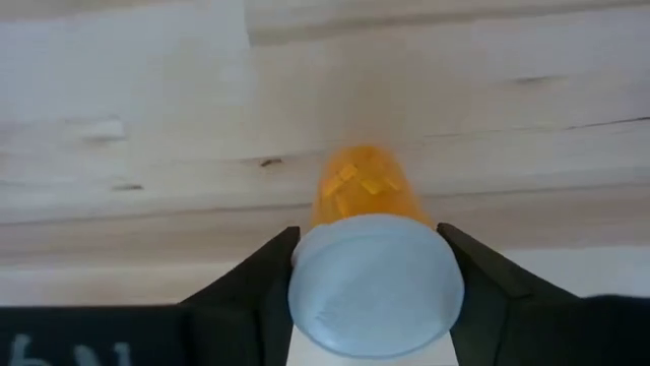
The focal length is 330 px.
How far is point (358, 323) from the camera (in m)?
0.084
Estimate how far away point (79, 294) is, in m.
0.206
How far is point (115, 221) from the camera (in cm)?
18.1
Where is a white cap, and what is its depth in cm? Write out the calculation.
Location: (378, 289)
Endpoints: (289, 286), (463, 286)
Size in the image = 463 - 289 = 174 px
Actual size ≈ 4.2 cm
Depth = focal length × actual size / size in the image = 330 × 4.2 / 174 = 8.0 cm
